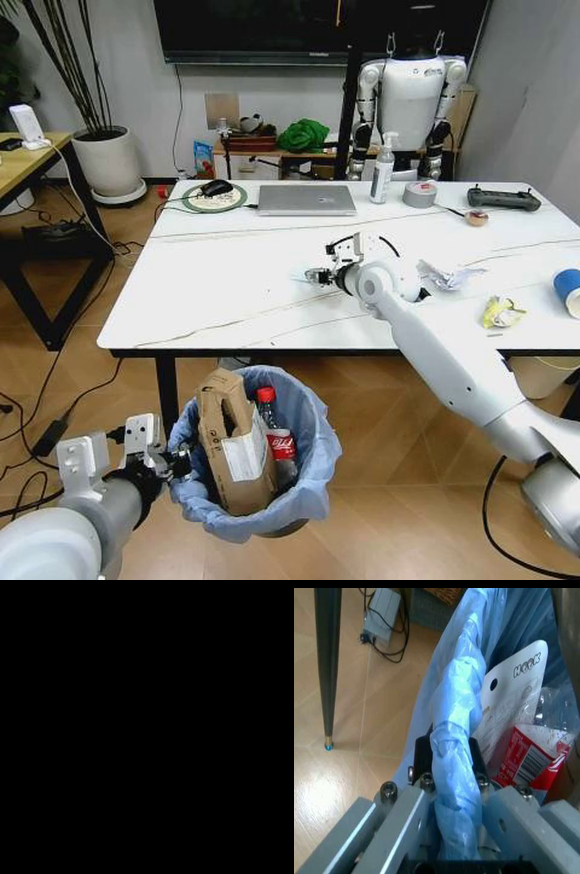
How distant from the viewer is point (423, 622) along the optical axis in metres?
1.098

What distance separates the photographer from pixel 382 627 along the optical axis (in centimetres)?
96.1

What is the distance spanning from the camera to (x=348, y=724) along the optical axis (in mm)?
817

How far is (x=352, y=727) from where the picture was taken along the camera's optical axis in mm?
821

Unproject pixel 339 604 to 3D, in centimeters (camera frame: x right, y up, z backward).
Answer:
(-18.5, 18.0, -35.6)

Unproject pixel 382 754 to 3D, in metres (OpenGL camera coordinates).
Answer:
(-0.237, -0.078, -0.836)

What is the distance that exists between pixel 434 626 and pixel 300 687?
2.393 ft

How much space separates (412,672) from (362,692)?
26.8 centimetres

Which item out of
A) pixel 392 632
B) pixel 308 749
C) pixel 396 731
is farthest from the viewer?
pixel 392 632

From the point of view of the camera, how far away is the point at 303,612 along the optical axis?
0.878 metres

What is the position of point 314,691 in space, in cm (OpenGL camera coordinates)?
(-52.8, 12.6, -80.3)

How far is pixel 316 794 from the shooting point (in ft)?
2.323

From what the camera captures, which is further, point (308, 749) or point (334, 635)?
point (308, 749)

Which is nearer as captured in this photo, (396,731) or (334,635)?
(334,635)

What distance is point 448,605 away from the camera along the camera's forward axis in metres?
1.048

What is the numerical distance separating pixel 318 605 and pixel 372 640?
0.651 meters

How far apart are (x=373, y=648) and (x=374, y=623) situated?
0.093 meters

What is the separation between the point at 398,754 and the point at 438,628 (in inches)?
24.27

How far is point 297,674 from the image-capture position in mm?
796

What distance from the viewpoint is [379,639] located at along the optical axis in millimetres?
966

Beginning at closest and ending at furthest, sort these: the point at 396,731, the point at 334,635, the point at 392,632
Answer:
the point at 334,635
the point at 396,731
the point at 392,632

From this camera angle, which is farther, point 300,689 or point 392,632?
point 392,632

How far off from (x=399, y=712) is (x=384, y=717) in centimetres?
7.7
